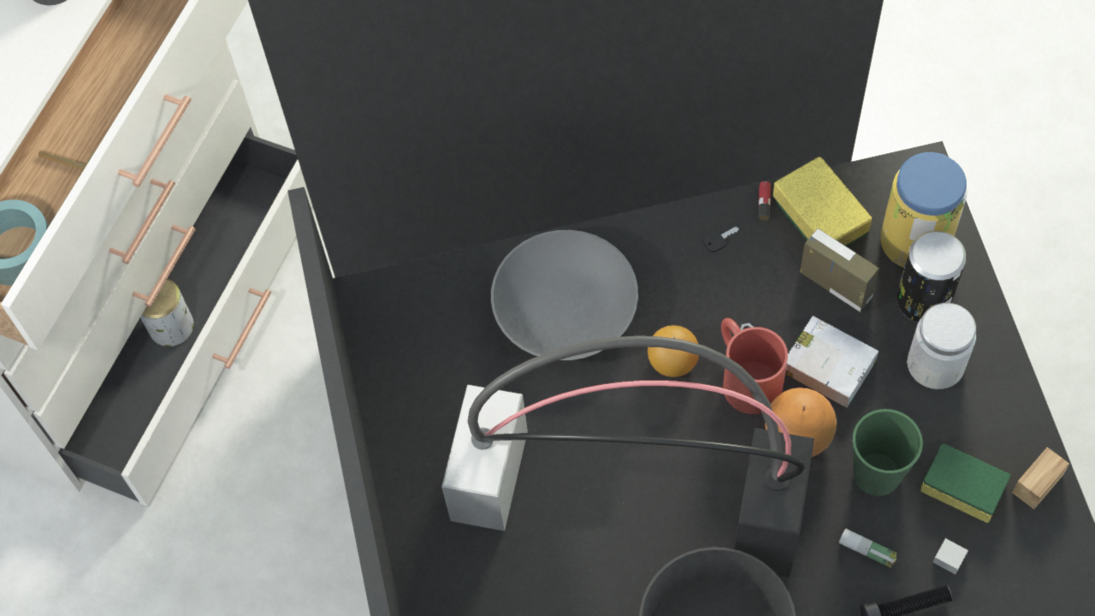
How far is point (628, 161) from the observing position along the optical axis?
106.37 inches

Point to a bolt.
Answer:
[908,603]

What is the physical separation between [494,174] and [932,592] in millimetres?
951

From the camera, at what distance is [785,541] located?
197.2 cm

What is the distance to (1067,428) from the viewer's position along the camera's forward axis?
9.331ft

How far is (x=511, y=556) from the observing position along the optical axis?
209.9 cm

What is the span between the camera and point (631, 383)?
1.96m

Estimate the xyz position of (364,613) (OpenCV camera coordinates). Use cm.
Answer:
(-27.8, 46.6, 275.5)

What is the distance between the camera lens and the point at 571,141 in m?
2.62

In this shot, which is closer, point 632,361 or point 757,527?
point 757,527

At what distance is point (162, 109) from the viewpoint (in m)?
2.45

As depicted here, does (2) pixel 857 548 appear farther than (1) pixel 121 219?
No

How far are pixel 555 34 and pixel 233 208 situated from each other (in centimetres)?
90.6

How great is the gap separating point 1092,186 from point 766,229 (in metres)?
1.00

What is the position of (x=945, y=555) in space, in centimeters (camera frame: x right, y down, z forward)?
(45.3, 28.2, 205.8)

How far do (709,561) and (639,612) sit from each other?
0.11 metres

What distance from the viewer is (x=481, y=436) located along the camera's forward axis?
203.5 centimetres
